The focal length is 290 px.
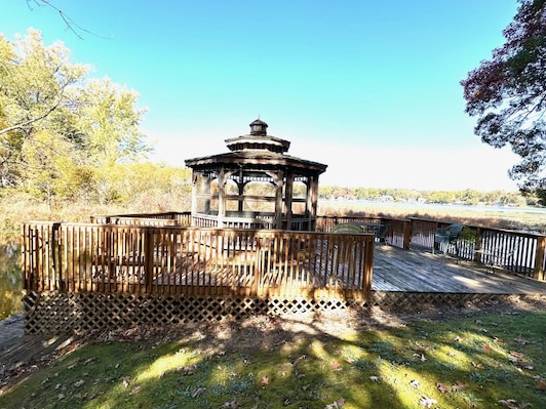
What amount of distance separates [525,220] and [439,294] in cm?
3480

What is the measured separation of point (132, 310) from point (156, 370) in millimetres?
1706

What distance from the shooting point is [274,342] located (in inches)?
153

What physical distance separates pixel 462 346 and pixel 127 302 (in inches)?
193

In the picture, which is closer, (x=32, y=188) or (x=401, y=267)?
(x=401, y=267)

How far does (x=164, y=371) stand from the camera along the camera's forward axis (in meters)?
3.31

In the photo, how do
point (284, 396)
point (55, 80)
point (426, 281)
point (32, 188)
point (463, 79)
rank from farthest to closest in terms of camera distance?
point (55, 80) → point (32, 188) → point (463, 79) → point (426, 281) → point (284, 396)

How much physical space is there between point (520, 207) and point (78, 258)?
10368 centimetres

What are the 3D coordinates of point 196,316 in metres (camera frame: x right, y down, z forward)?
(-1.29, 1.89, 4.77)

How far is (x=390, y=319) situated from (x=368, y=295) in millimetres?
485

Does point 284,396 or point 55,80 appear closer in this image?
point 284,396

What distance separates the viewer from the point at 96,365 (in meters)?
3.65

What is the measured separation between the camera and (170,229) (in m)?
4.67

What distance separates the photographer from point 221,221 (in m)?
7.29

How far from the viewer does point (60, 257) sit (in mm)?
4626

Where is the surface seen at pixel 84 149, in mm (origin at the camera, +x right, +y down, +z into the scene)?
(-16693, -4847, 25412)

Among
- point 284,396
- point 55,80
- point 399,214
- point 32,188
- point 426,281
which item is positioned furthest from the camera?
point 399,214

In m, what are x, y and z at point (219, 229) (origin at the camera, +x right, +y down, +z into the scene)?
(-0.91, 0.42, 4.81)

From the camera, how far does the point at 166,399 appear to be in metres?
2.77

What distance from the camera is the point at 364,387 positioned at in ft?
8.76

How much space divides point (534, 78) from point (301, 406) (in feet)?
31.9

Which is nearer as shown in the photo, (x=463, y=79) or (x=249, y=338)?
(x=249, y=338)

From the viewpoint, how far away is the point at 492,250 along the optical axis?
7638 mm
